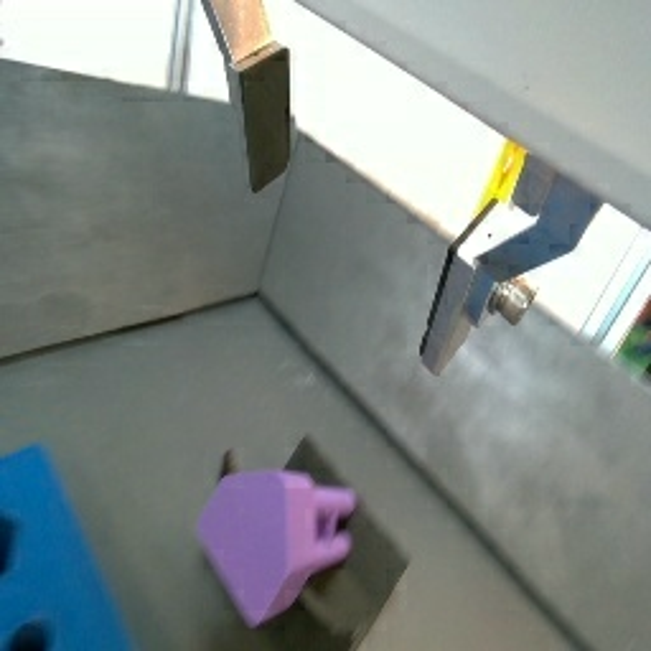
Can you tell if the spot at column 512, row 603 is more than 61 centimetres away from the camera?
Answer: No
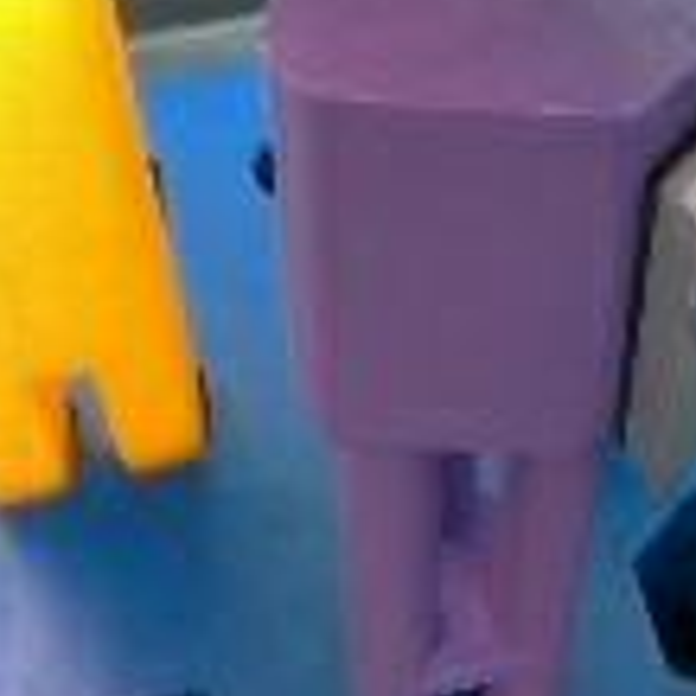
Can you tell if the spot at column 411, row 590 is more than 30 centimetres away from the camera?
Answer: No
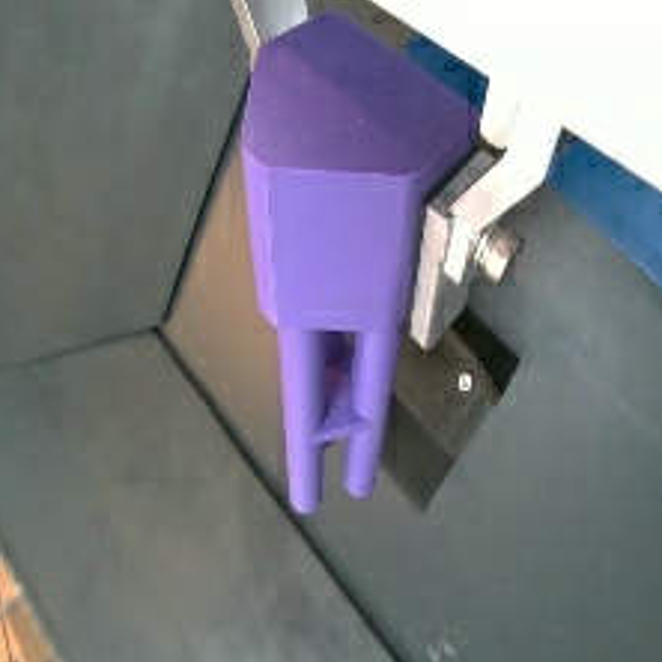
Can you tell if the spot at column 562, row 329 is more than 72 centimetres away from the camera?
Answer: No
